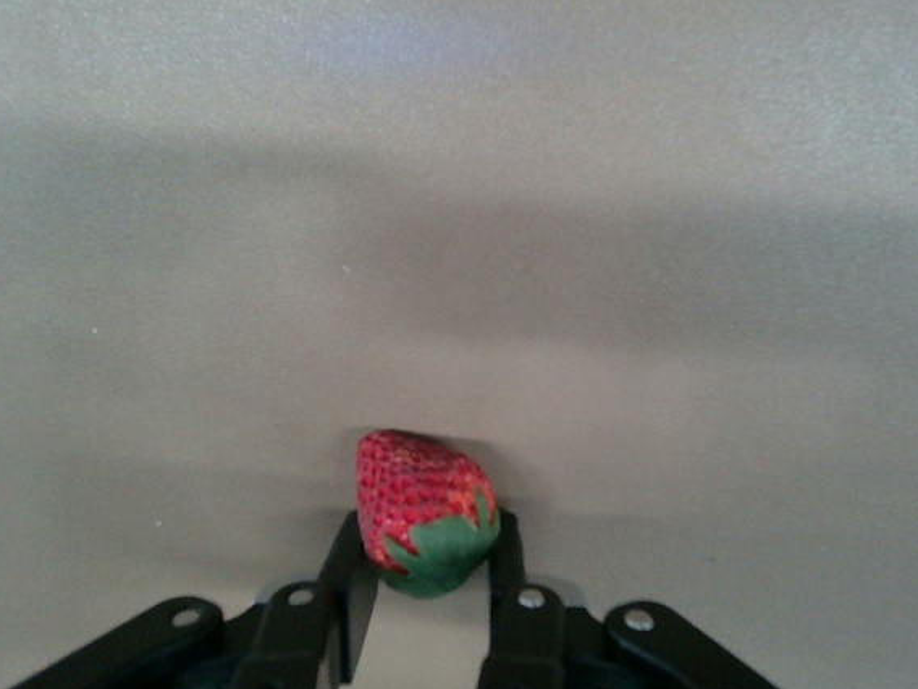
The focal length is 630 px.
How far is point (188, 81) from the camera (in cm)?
12.9
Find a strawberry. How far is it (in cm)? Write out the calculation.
Pixel: (427, 505)
Edges: (428, 437), (428, 597)
Size in the image = 597 - 437 = 160 px
Real size: about 3.5 cm
Depth = focal length * real size / size in the image = 630 * 3.5 / 160 = 13.8 cm
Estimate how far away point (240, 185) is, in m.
0.14
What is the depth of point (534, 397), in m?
0.15
